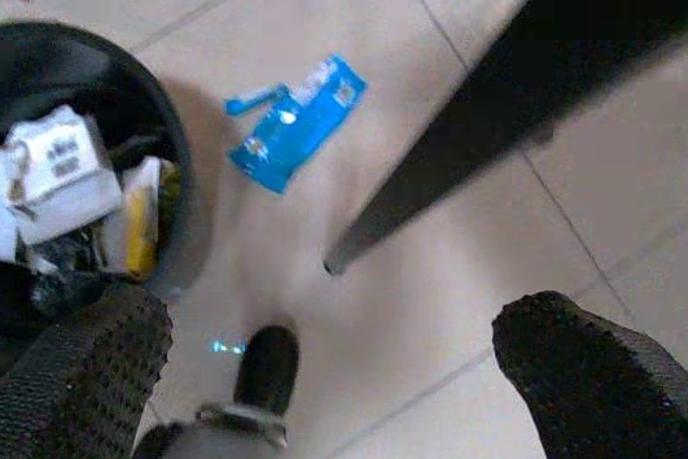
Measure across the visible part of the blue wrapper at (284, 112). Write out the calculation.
Actual size ≈ 18.1 cm
Opposite edges: (238, 166), (336, 54)
Apparent size = √((336 - 238)² + (166 - 54)²) = 149 px
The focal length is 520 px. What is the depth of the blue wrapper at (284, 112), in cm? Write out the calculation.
Depth = focal length · actual size / apparent size = 520 · 18.1 / 149 = 63.2 cm
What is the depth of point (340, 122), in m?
0.631
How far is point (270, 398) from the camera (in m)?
0.590
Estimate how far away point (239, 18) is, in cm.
64.7
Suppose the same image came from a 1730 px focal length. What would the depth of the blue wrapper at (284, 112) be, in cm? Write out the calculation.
Depth = focal length · actual size / apparent size = 1730 · 18.1 / 149 = 210.2 cm
